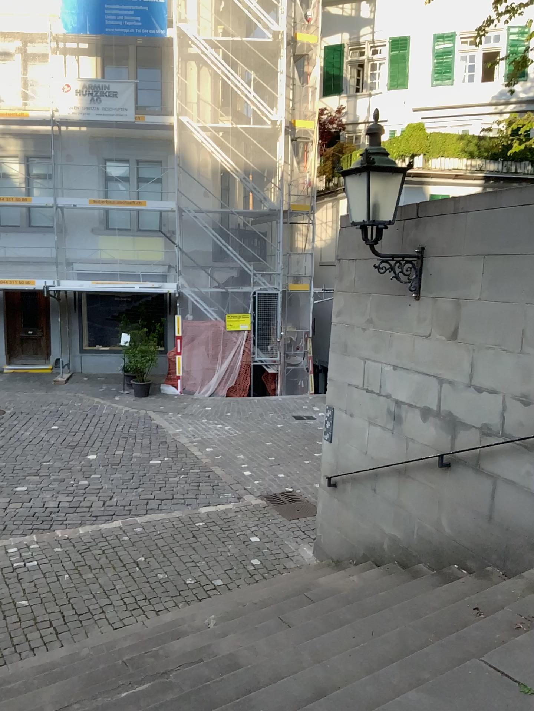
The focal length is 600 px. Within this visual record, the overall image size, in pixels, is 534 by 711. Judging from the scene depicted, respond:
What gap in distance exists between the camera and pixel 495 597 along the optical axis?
3.26 meters

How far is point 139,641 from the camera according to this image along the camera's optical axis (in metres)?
4.00

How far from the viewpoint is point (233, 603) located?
453 cm

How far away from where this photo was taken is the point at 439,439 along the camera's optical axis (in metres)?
4.40

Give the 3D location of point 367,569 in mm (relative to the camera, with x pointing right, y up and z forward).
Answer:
(793, -1739, 4664)

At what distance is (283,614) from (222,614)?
621 mm

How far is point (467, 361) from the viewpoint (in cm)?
414

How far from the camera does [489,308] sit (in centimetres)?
393

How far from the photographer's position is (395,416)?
16.3 ft

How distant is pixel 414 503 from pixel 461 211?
223 centimetres

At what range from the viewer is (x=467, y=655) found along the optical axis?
94.1 inches

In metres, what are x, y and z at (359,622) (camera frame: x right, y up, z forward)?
(0.51, -1.50, 3.25)

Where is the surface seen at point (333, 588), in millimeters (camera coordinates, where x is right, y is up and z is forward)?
(479, -1704, 4203)

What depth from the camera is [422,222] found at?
15.0ft

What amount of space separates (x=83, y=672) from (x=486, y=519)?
271 centimetres
